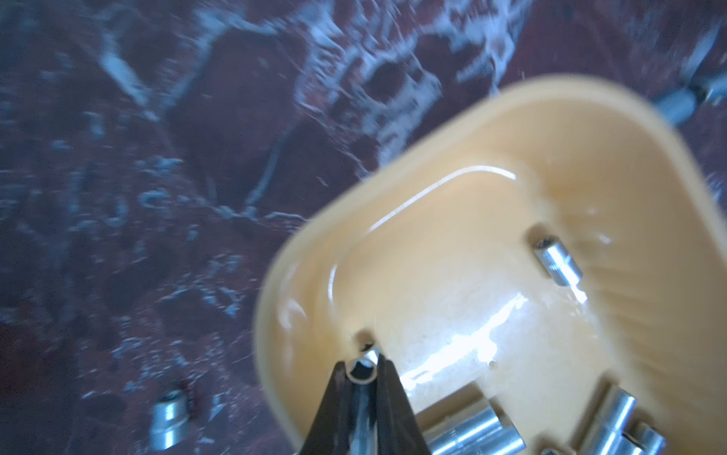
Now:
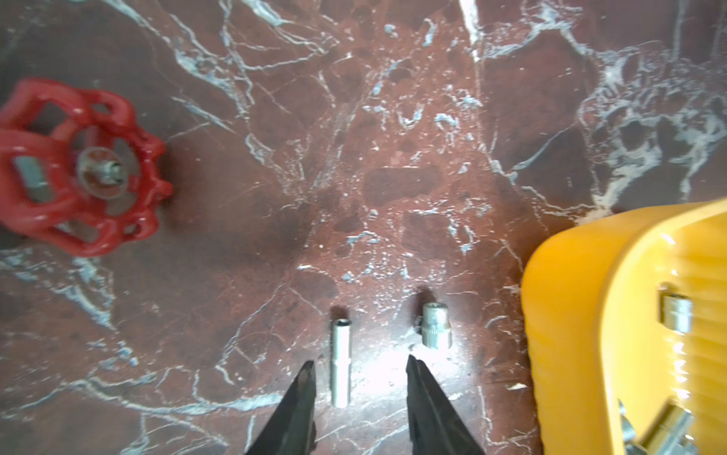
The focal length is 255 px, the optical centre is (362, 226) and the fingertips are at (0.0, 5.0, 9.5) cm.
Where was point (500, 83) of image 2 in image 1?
[191, 127]
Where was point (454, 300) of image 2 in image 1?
[241, 366]
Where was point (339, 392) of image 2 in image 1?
out of view
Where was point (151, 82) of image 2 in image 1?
out of view
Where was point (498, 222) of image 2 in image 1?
[256, 267]
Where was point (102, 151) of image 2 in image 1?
out of view
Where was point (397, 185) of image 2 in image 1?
[135, 283]
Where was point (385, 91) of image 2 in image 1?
[83, 204]
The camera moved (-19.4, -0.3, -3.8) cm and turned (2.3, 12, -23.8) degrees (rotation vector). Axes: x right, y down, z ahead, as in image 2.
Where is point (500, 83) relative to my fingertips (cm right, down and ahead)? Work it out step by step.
Same point in image 1: (191, 127)
Lens distortion: small
Without the rotation = (191, 127) rotated by (-2.3, -12, 23.8) degrees = (172, 43)
Disparity in x = 172 - 500 = -328 px
Pixels from centre = 172 - 362 = -190 px
Depth = (focal length · move right - pixels from centre · move ahead) / disparity = (255 · (-19.4) - (-190) · (-3.8)) / (-328) = (-4947 - 722) / (-328) = -5669 / (-328) = 17.3 cm
Right of the camera ≈ 9.3 cm
Down from the camera ≈ -9.1 cm
From the fingertips = (right, down, depth) - fingertips = (9.3, -9.1, 17.3) - (0.0, 5.0, 9.5) = (9.3, -14.1, 7.8) cm
Is that point where the fingertips would close? no
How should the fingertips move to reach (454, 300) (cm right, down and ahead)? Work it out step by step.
Same point in image 1: (241, 366)
Lens distortion: small
Without the rotation = (241, 366) rotated by (-2.3, -12, 23.8) degrees = (104, 319)
Disparity in x = 104 - 454 = -350 px
Pixels from centre = 104 - 362 = -258 px
Depth = (focal length · move right - pixels from centre · move ahead) / disparity = (255 · (-19.4) - (-258) · (-3.8)) / (-350) = (-4947 - 980.4) / (-350) = -5927.4 / (-350) = 16.9 cm
Right of the camera ≈ 6.1 cm
Down from the camera ≈ 4.5 cm
From the fingertips = (right, down, depth) - fingertips = (6.1, 4.5, 16.9) - (0.0, 5.0, 9.5) = (6.1, -0.5, 7.4) cm
Is that point where the fingertips would close? no
